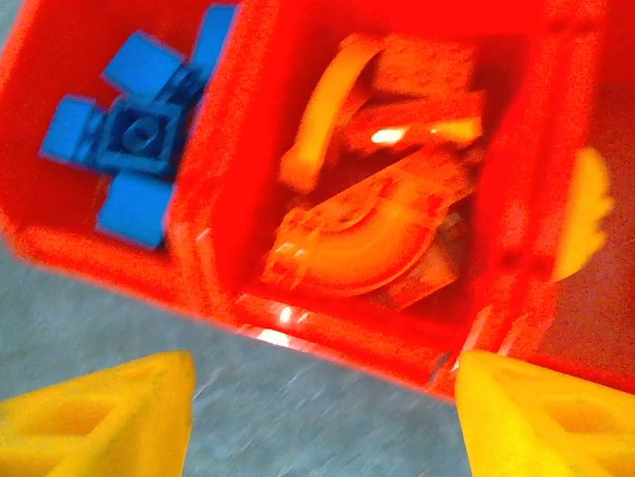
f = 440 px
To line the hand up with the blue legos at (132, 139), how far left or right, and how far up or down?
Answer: 3.9 in to the left and 0.3 in up, roughly.
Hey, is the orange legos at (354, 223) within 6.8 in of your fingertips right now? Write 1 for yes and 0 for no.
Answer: 1
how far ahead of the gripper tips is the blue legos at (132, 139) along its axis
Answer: Something like 5.7 in.
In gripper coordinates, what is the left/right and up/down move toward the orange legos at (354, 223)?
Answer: In gripper coordinates, pointing the fingers straight at the orange legos at (354, 223) calls for a shift of 0.5 in to the right and 0.8 in down.
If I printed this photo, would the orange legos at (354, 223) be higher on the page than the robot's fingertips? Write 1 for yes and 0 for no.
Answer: 1.
